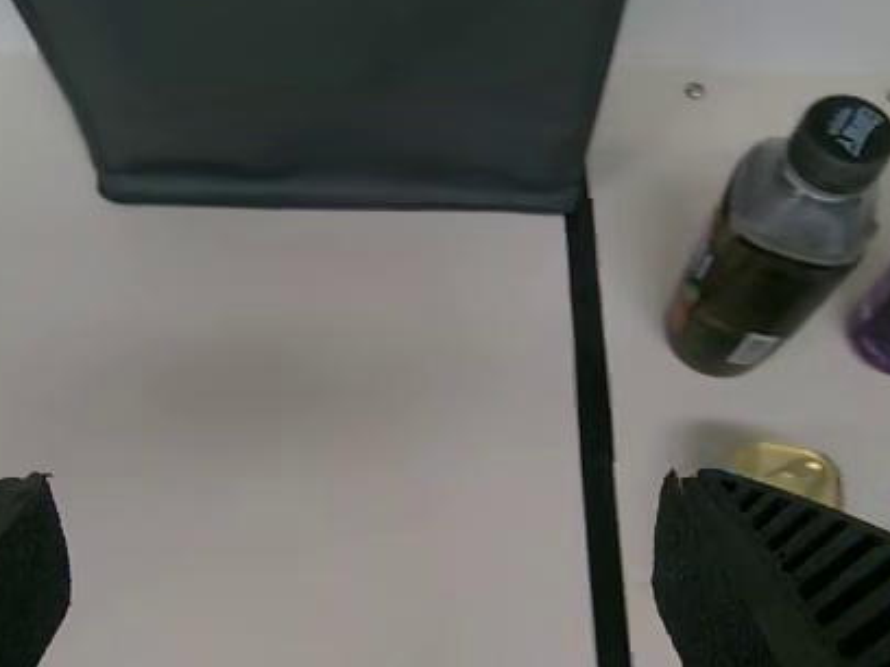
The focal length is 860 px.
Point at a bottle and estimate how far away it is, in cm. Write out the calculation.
Pixel: (792, 229)
Opposite edges: (720, 205), (849, 269)
Apparent span = sqrt((849 - 720)^2 + (269 - 205)^2) = 144 px
Real span: about 6.5 cm
Depth = focal length * real span / apparent span = 860 * 6.5 / 144 = 38.8 cm
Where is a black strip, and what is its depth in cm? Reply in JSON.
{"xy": [592, 386], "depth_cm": 49.2}
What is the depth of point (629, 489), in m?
0.47
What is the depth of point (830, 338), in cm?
50.9
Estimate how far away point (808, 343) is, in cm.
50.8
